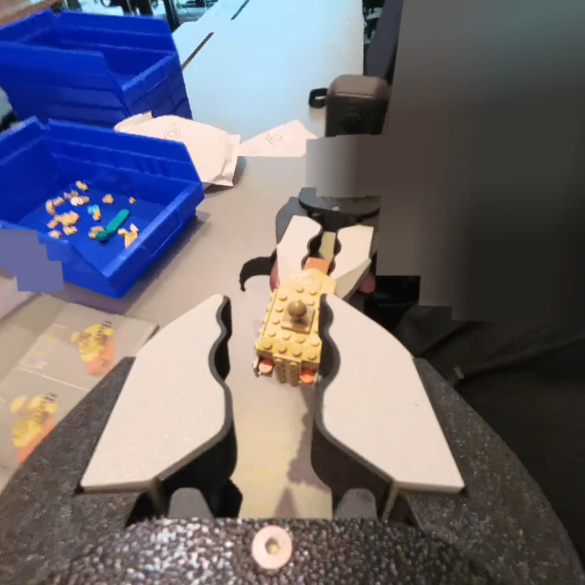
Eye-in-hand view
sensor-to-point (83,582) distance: 4.0 cm
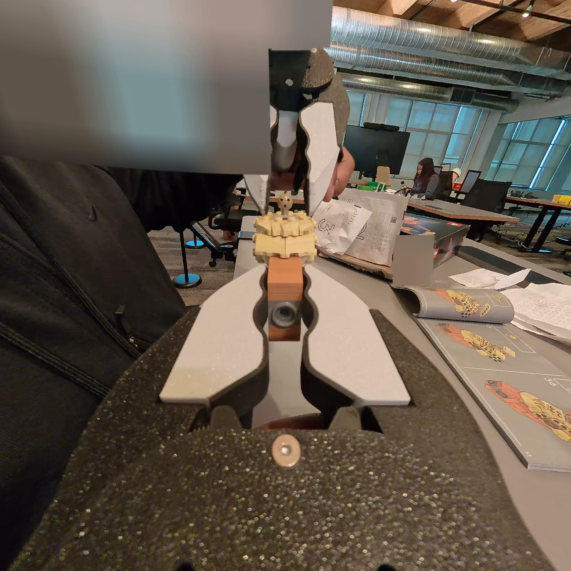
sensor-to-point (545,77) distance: 468.5 cm
